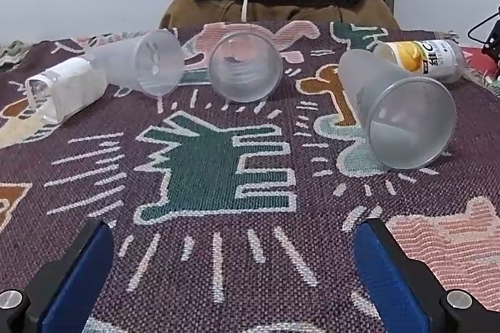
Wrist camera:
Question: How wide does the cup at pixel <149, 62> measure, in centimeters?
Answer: approximately 7.3 cm

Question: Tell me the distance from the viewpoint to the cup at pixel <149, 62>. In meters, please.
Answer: approximately 0.449 m

